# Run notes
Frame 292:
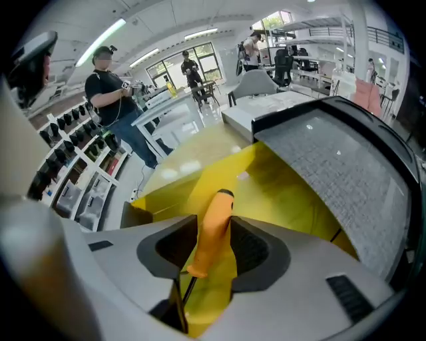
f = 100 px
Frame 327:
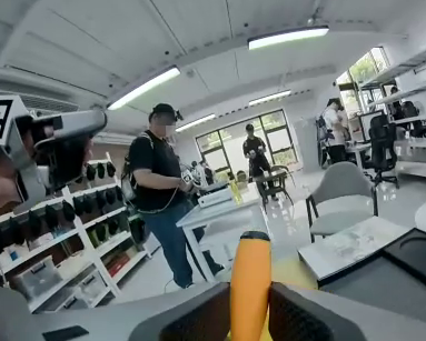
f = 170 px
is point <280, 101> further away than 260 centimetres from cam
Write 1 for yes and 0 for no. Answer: 1
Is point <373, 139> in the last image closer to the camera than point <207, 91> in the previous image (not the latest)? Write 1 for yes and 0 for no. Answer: 1
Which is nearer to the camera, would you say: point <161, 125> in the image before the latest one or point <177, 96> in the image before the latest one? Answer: point <177, 96> in the image before the latest one
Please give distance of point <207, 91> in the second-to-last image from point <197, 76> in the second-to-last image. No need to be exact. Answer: roughly 59 centimetres
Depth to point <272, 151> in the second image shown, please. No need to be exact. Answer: roughly 480 centimetres
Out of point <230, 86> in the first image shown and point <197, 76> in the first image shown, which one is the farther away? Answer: point <230, 86> in the first image shown
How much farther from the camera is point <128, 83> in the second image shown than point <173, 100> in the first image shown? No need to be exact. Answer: 205 centimetres
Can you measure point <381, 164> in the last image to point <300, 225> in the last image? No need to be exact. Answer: roughly 157 centimetres
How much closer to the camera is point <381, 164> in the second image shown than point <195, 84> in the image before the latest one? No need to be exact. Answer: 48 centimetres
